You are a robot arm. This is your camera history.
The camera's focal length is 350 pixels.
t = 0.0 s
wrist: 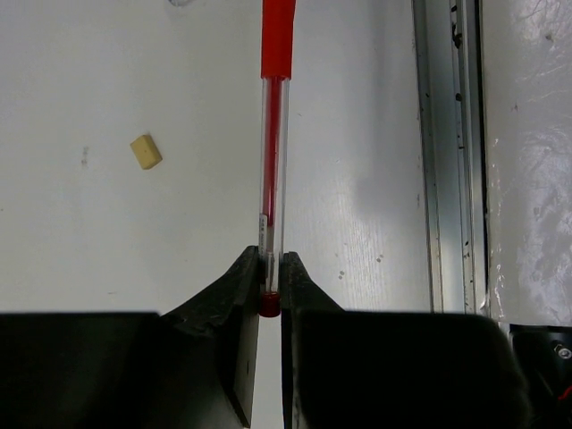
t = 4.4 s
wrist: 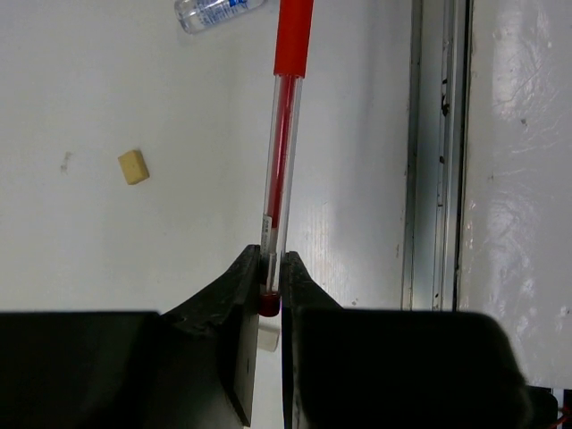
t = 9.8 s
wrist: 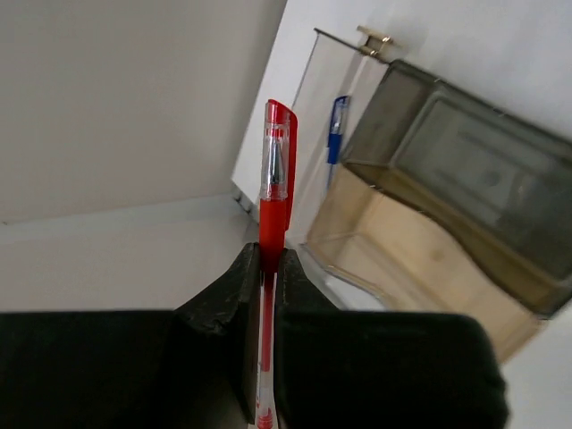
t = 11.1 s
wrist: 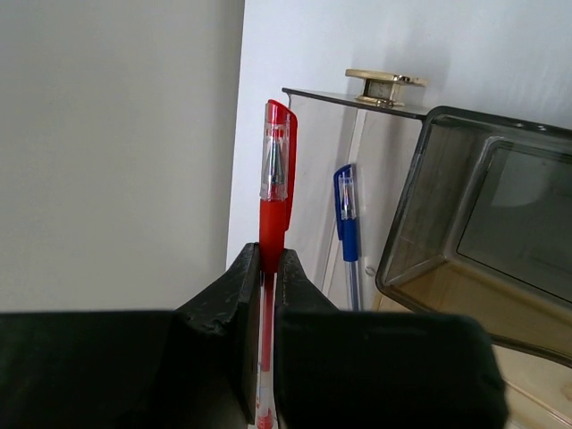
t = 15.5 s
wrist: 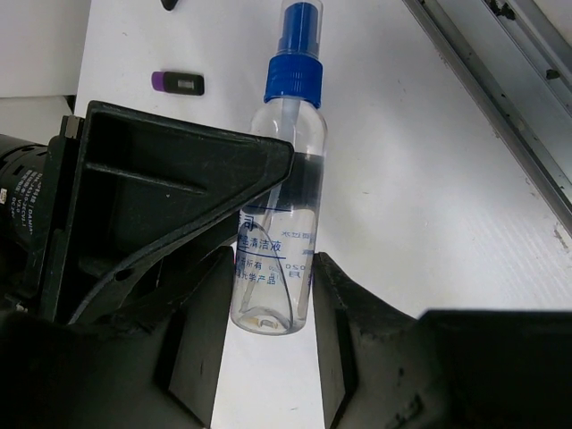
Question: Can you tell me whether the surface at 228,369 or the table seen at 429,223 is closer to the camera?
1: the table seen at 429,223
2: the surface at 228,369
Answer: 1: the table seen at 429,223

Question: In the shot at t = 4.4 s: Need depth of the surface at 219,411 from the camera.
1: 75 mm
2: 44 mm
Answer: 1: 75 mm

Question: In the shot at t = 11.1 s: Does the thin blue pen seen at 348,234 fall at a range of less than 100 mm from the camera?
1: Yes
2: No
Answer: 2: No

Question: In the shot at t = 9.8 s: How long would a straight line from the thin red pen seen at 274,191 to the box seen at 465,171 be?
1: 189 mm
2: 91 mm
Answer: 1: 189 mm

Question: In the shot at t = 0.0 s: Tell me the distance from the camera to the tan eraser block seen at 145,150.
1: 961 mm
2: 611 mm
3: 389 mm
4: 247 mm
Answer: 3: 389 mm

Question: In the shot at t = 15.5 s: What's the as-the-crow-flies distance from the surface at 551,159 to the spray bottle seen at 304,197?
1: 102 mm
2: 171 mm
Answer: 2: 171 mm

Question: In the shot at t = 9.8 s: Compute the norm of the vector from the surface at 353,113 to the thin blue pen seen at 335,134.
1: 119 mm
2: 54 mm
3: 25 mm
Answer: 3: 25 mm

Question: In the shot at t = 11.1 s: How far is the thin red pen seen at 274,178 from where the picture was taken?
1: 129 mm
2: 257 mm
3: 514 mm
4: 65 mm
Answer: 1: 129 mm

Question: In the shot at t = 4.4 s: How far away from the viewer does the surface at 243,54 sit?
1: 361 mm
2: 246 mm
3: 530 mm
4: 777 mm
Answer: 1: 361 mm

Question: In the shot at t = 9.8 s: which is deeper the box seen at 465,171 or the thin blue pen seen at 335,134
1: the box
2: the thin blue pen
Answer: 2: the thin blue pen

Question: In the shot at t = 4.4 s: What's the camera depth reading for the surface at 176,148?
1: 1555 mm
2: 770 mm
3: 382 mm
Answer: 3: 382 mm

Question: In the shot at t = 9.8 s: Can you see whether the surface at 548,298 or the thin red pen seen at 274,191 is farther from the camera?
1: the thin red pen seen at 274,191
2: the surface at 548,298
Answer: 2: the surface at 548,298

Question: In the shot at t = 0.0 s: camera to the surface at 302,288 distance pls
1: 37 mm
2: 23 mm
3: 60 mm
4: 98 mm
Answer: 4: 98 mm

